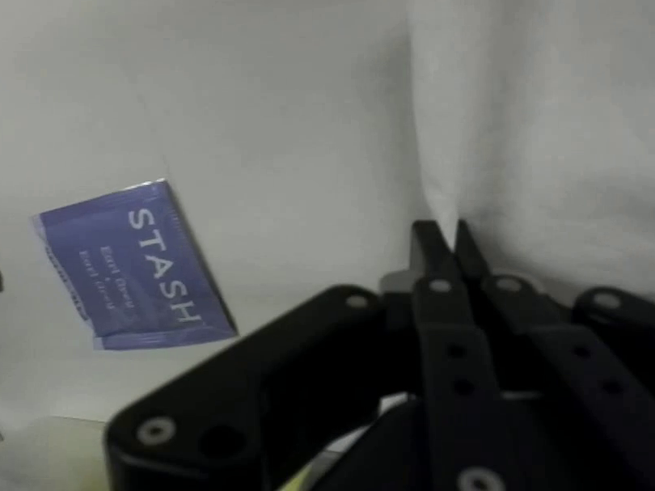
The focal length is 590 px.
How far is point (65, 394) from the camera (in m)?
0.303
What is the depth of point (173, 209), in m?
0.215
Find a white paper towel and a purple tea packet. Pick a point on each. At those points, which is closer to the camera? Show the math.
White paper towel: pixel (628, 28), depth ≈ 13.3 cm
Purple tea packet: pixel (125, 259), depth ≈ 23.5 cm
Compare the depths: 13.3 < 23.5
Closer to the camera: white paper towel
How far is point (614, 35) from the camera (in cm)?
13.5
